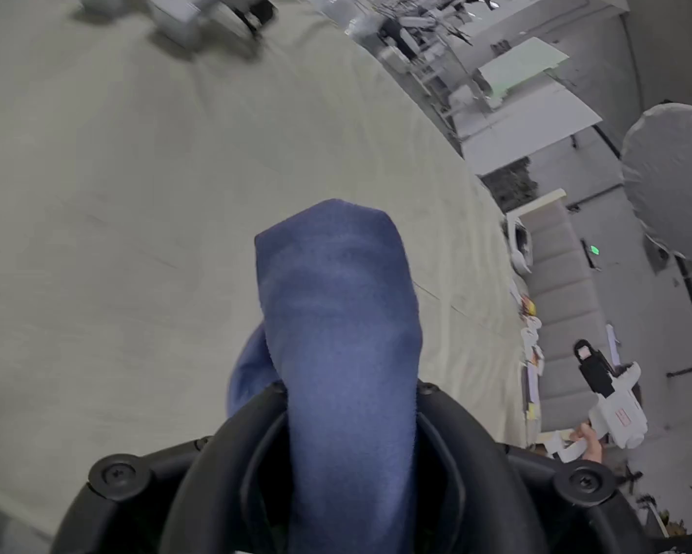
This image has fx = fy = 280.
If I'm looking through this camera, how far away is pixel column 492, row 146? Give it in millimeters. Reply in plain English. The camera sees pixel column 492, row 146 at a depth of 2811 mm.
If I'm looking through this camera, how far away is pixel column 466, row 438? Give it in millimeters. Reply in plain English. The camera sees pixel column 466, row 438 at a depth of 62 mm.
If I'm looking through this camera, how far away is pixel column 293, row 105? Give it in millimeters. Reply in plain English. The camera sees pixel column 293, row 105 at a depth of 350 mm.
